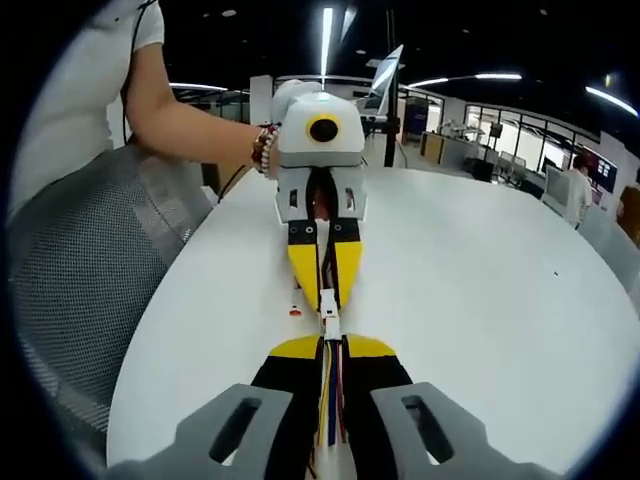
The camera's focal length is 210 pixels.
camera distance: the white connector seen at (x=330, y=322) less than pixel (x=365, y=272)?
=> Yes.
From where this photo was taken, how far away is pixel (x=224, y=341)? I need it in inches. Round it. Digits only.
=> 6
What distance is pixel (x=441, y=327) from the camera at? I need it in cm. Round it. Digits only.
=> 16
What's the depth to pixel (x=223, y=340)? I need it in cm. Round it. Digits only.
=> 15
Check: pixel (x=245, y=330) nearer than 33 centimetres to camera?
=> Yes.
